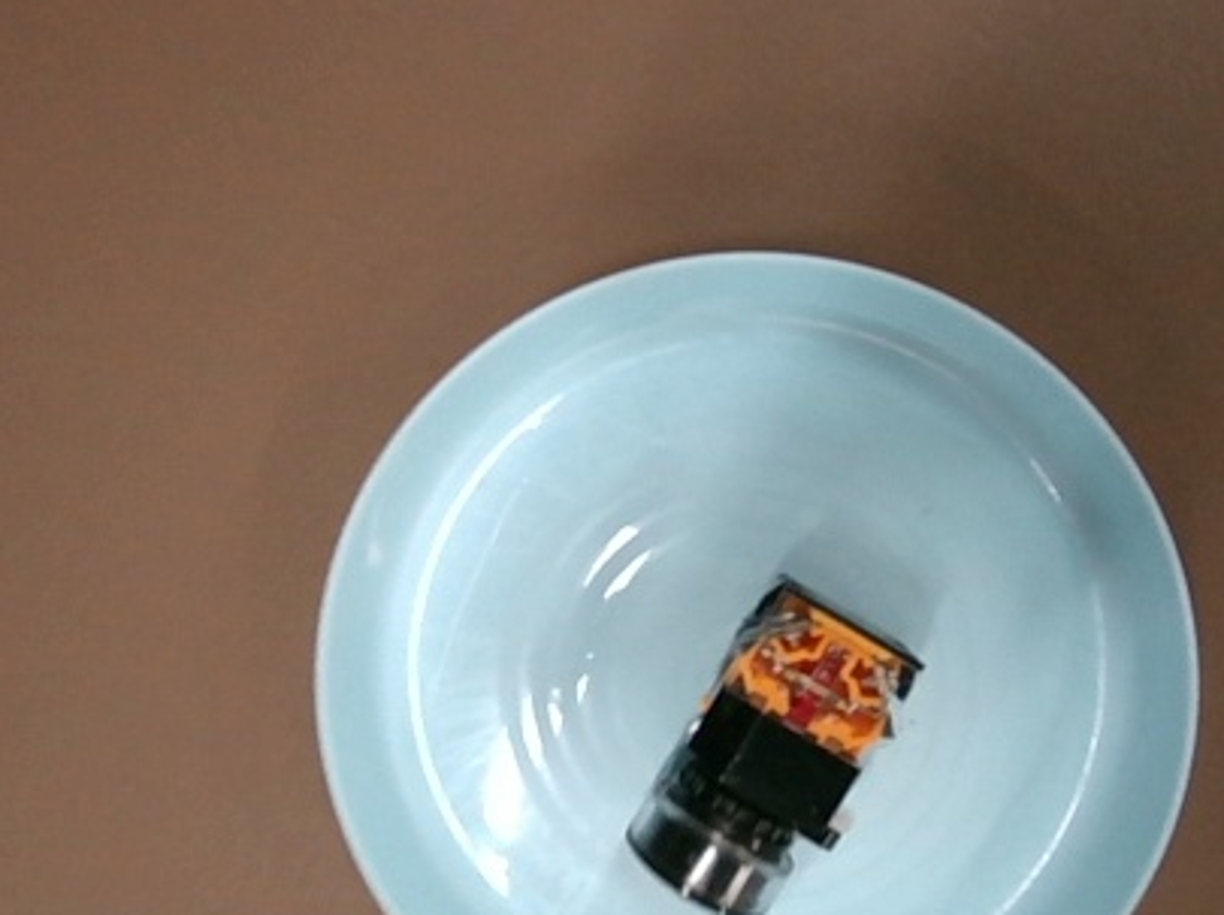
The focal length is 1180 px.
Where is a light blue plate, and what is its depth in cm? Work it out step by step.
Pixel: (693, 430)
Edge pixels: (318, 682), (1195, 682)
Size in pixels = 1195 - 318 = 877 px
Real size ≈ 18.6 cm
Depth = focal length × real size / size in pixels = 1180 × 18.6 / 877 = 25.0 cm
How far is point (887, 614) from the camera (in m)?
0.256
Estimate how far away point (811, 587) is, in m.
0.256
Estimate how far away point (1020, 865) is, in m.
0.261
